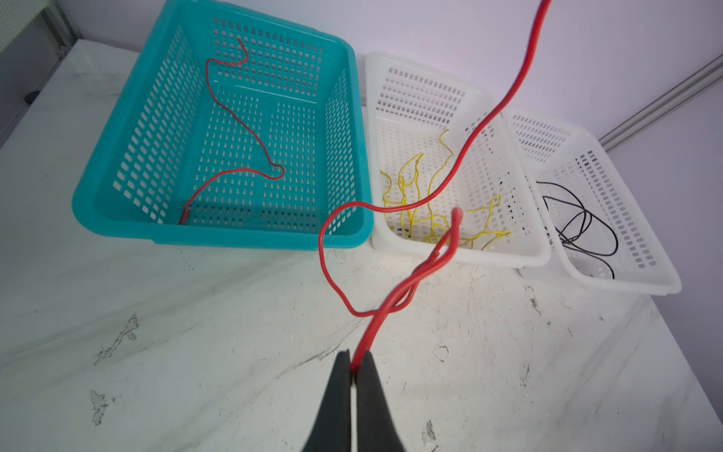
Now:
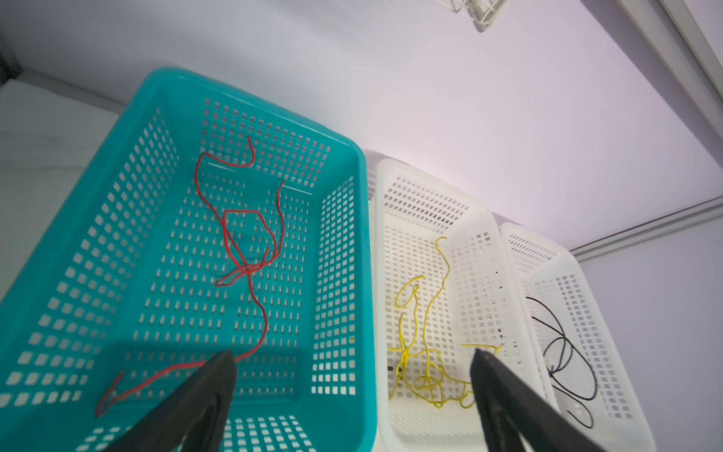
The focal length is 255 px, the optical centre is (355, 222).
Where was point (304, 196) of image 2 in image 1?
[309, 105]
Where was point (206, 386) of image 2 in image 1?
on the gripper
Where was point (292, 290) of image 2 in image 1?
[307, 173]
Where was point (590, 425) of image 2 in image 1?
[610, 277]
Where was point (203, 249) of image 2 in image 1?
[232, 144]
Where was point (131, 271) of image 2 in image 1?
[180, 156]
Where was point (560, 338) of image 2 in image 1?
[581, 212]
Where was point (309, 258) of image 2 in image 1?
[319, 151]
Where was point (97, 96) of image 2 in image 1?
[137, 49]
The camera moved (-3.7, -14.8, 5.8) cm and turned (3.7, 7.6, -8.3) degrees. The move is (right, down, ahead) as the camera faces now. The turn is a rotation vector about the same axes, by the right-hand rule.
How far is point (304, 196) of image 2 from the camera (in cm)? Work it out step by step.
Match in image 1: (309, 105)
Lens distortion: small, but non-square pixels can throw off triangulation
Estimated depth ≈ 41.6 cm
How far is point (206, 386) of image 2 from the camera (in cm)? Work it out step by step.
Match in image 1: it moves with the camera, so can't triangulate
Estimated depth ≈ 7.7 cm
